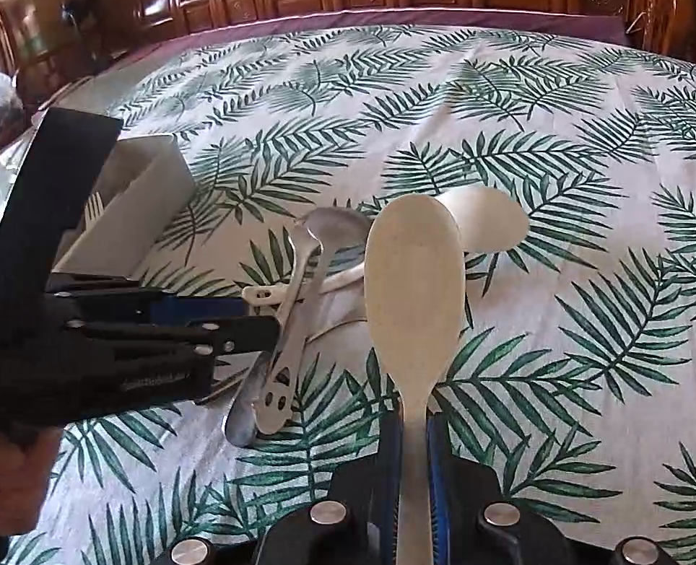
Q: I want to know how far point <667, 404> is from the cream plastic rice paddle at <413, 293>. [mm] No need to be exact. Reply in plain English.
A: Straight-line distance, point <667, 404> to the cream plastic rice paddle at <413, 293>: 146 millimetres.
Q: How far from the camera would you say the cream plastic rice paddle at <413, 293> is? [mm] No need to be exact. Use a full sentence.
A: The cream plastic rice paddle at <413, 293> appears at a camera distance of 139 millimetres.
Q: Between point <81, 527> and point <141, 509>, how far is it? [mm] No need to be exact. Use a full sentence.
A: distance from point <141, 509> to point <81, 527> is roughly 46 millimetres
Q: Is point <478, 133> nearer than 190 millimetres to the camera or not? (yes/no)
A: No.
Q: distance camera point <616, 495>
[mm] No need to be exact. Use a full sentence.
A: As far as I can tell, point <616, 495> is 149 millimetres from the camera.
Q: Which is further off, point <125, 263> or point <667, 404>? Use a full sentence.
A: Depth comparison of point <125, 263> and point <667, 404>: the farther is point <125, 263>.
